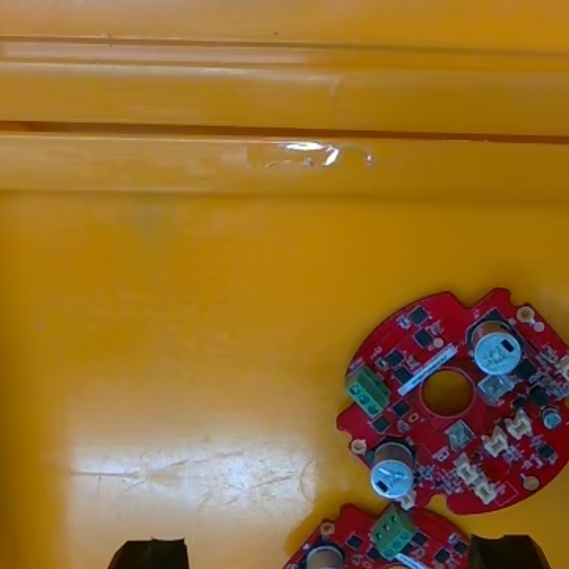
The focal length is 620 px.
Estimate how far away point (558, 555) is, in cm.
27.4
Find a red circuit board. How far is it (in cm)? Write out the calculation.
Position in the image: (503, 444)
Edge pixels: (387, 320), (543, 486)
Size in the image = sqrt((543 - 387)**2 + (486 - 320)**2) = 228 px
Physical size ~ 9.1 cm
Depth = focal length * physical size / size in the image = 620 * 9.1 / 228 = 24.7 cm
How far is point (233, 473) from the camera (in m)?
0.263
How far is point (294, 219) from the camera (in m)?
0.225
